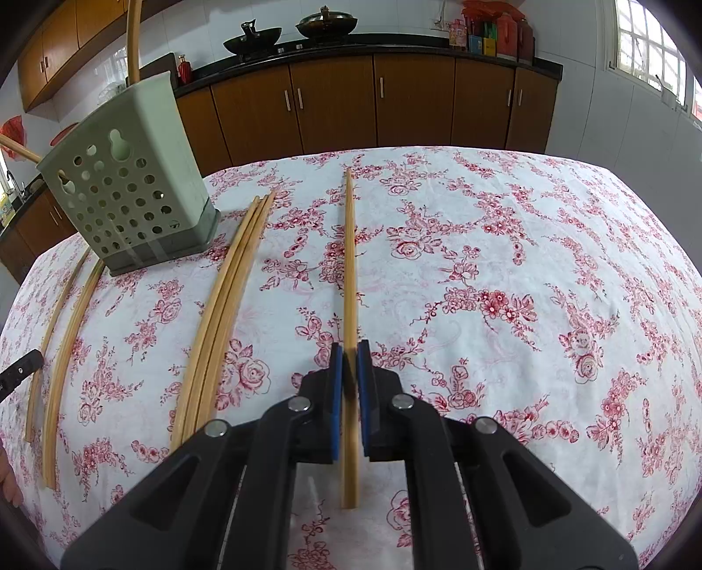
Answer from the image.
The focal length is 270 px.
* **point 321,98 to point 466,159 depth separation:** 75.2 cm
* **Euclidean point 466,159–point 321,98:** 107.6 cm
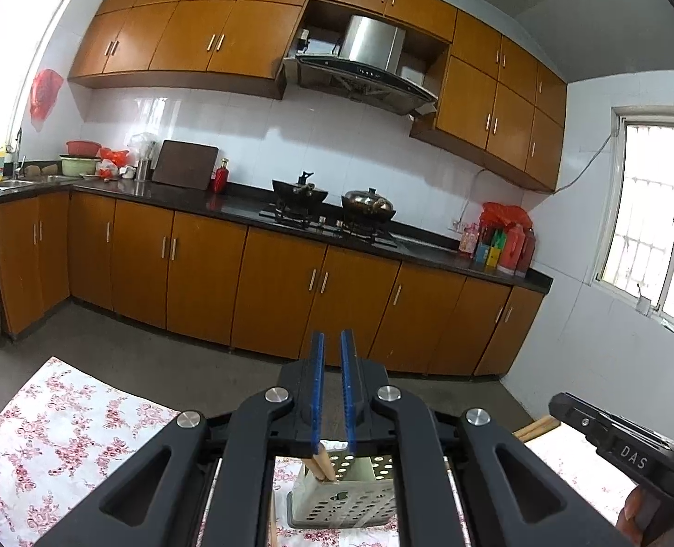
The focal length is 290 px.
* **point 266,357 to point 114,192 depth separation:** 44.9 cm
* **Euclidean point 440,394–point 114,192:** 218.8 cm
